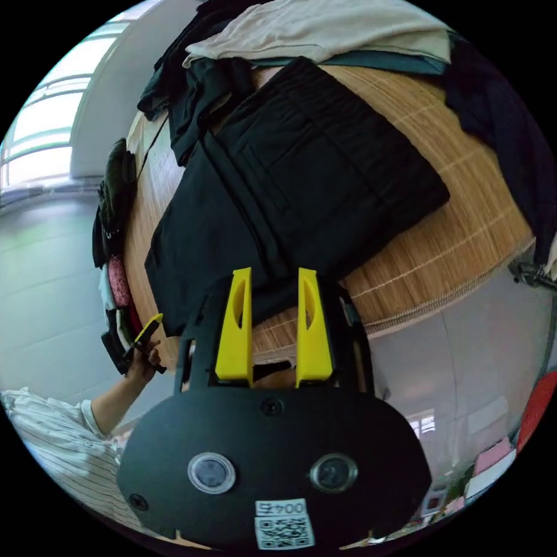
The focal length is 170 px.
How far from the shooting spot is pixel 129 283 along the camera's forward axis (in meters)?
0.703

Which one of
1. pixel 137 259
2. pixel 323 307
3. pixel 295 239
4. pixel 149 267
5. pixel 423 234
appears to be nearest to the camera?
pixel 323 307

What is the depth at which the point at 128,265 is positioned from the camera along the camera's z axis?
65.3cm

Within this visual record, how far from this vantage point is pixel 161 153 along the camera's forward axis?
12.78 inches

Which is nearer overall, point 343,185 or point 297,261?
point 343,185

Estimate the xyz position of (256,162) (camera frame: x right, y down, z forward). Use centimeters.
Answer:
(-2.6, -13.7, 17.3)

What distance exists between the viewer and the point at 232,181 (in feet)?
0.627

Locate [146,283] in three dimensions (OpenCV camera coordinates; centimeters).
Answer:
(-47.2, 1.7, 49.7)

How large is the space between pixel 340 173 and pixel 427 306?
0.463 ft

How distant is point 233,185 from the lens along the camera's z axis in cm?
19.2

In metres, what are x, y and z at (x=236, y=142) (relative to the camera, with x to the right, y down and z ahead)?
(-0.056, -0.182, 0.179)

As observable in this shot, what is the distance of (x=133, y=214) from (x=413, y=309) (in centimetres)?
85.5

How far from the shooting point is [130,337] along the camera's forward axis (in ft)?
2.088

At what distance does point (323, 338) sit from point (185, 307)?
1.031 feet

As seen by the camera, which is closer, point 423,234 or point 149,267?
point 423,234

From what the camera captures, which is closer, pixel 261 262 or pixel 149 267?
pixel 261 262

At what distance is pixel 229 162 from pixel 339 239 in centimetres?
17.4

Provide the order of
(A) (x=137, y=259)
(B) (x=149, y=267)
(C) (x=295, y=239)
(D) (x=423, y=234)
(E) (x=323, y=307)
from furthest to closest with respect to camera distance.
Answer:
(A) (x=137, y=259) → (B) (x=149, y=267) → (C) (x=295, y=239) → (D) (x=423, y=234) → (E) (x=323, y=307)

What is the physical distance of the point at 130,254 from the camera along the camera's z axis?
0.595m

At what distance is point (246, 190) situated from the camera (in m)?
0.186

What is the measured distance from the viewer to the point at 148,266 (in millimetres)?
405

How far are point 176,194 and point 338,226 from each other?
1.000ft

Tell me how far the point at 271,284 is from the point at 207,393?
144 mm
